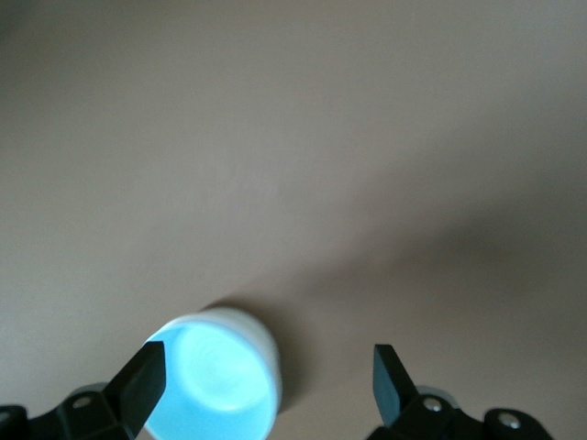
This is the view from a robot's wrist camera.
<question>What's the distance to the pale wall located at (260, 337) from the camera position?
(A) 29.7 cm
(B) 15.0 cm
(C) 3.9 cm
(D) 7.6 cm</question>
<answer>(A)</answer>
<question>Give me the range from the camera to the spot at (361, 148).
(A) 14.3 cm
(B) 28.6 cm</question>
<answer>(B)</answer>
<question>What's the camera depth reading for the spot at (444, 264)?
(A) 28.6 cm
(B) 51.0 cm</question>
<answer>(A)</answer>
